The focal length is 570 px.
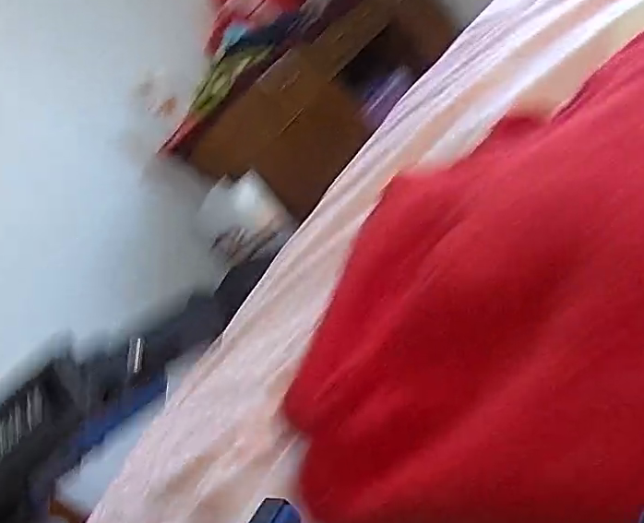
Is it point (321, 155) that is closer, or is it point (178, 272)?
point (321, 155)

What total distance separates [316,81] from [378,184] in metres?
1.467

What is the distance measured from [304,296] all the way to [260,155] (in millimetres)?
1465

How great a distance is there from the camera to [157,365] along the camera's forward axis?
16.5 centimetres

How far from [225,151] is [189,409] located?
154.7 cm

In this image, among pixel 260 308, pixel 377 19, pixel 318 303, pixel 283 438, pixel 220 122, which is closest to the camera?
pixel 283 438

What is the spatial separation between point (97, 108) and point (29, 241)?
1.806ft

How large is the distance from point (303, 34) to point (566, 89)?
1.590 m

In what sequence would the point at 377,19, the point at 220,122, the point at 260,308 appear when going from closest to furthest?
the point at 260,308 < the point at 220,122 < the point at 377,19

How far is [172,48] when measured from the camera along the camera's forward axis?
7.206ft

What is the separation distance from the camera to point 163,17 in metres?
2.193

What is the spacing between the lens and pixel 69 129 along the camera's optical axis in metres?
1.921

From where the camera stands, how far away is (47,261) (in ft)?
5.916

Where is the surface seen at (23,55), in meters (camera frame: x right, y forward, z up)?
(-1.171, 1.854, 0.805)

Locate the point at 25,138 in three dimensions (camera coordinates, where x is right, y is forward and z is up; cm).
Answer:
(-108.7, 182.3, 47.0)

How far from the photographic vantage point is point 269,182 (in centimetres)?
190.0

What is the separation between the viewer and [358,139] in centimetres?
189.4

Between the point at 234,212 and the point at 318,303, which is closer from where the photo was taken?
the point at 318,303

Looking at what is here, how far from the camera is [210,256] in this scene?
7.041ft

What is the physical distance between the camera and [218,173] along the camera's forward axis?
2015 mm

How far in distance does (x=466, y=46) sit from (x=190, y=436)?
0.623 m

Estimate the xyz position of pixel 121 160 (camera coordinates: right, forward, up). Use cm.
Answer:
(-75.8, 201.3, 39.1)
